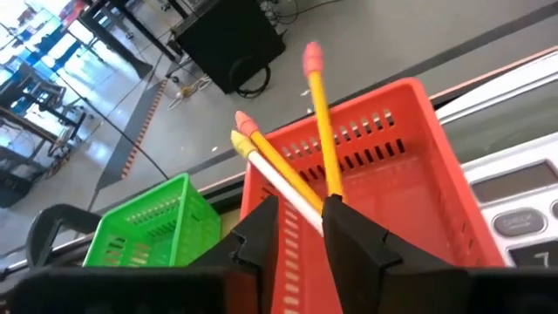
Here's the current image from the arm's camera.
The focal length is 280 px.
(1) What's the camera's distance to the pink eraser at [247, 126] in cm? Leave out the unit.
Solution: 19.5
(2) Along the gripper's pointing direction, would the yellow pencil at [312, 53] lie beyond a 8 cm advance? Write 1 for yes and 0 for no.
Solution: 1
(3) In this wrist-cam shot, is the orange bin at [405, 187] on the left or the right side of the fingers?
Solution: right
(4) Which horizontal and vertical shift centers the end effector on the pink eraser at [247, 126] in cm? Leave out the unit. Use signs: + is right and up.
Solution: (-3.1, 0.8)
(5) The yellow pencil at [312, 53] right of the gripper? Write 1 for yes and 0 for no.
Solution: 1
(6) Given the wrist camera frame, should the end effector be moved up or down to point directly at the yellow pencil at [312, 53]?
Solution: up
